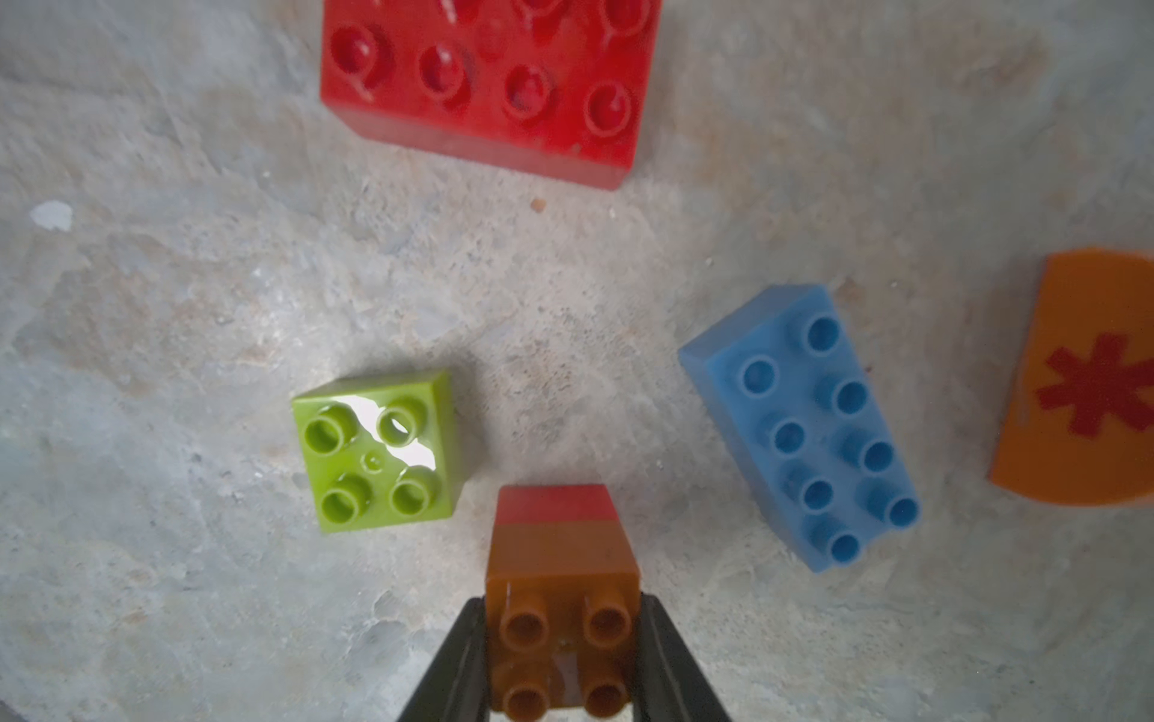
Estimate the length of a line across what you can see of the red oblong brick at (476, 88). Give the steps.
True size: about 6.5 cm
Edge pixels: (320, 83), (645, 95)
Apparent size = sqrt((645 - 320)^2 + (95 - 83)^2) = 325 px
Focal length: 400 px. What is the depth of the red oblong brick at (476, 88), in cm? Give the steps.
Distance = focal length * true size / apparent size = 400 * 6.5 / 325 = 8.0 cm
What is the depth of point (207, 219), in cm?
10.1
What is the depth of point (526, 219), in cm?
10.5
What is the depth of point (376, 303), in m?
0.107
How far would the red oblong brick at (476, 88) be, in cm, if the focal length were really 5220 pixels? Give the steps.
Distance = focal length * true size / apparent size = 5220 * 6.5 / 325 = 104.4 cm
